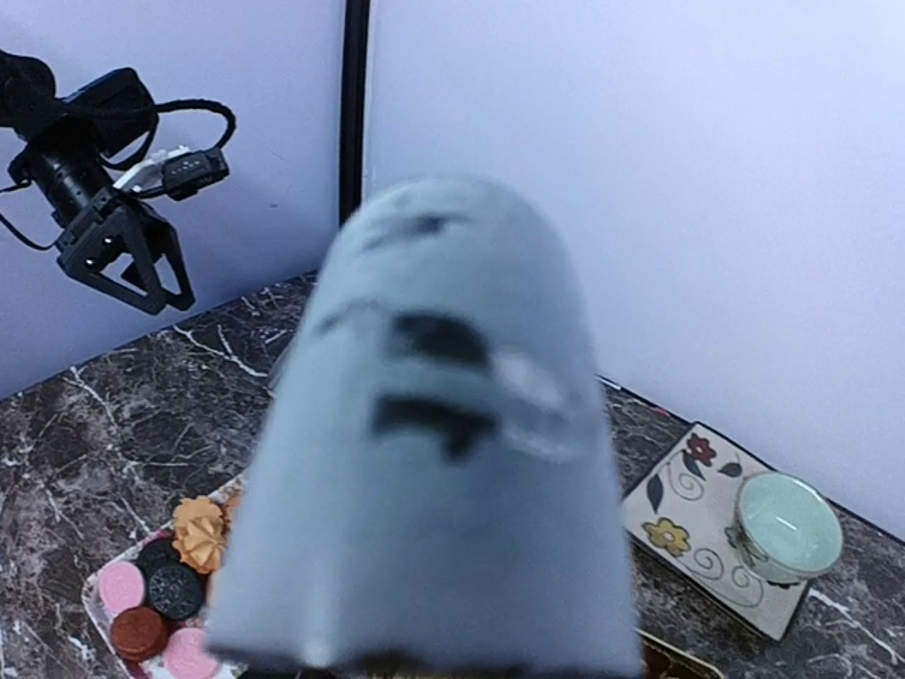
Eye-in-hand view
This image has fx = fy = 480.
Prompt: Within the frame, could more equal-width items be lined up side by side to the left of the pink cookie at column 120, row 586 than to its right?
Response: No

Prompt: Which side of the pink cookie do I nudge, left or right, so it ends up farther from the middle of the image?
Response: Right

